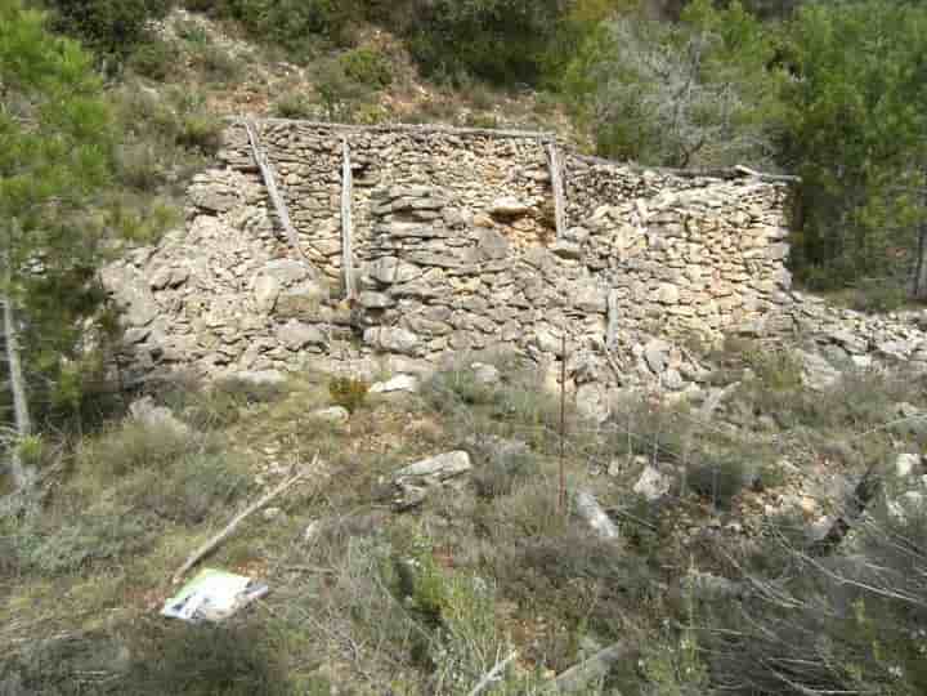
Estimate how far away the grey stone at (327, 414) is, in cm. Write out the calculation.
Endpoints: (311, 414), (349, 414)
Real span ≈ 36.4 cm
Apparent span = 349 - 311 = 38 px
Focal length ≈ 520 px
Depth = focal length * real span / apparent span = 520 * 36.4 / 38 = 498.1 cm
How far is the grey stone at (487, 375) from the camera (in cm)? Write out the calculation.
Endpoints: (473, 373), (500, 373)
Real span ≈ 29.0 cm
Apparent span = 500 - 473 = 27 px
Depth = focal length * real span / apparent span = 520 * 29.0 / 27 = 558.5 cm
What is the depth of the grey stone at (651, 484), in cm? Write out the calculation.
Endpoints: (638, 475), (668, 493)
Real span ≈ 26.5 cm
Apparent span = sqrt((668 - 638)^2 + (493 - 475)^2) = 35 px
Depth = focal length * real span / apparent span = 520 * 26.5 / 35 = 393.7 cm
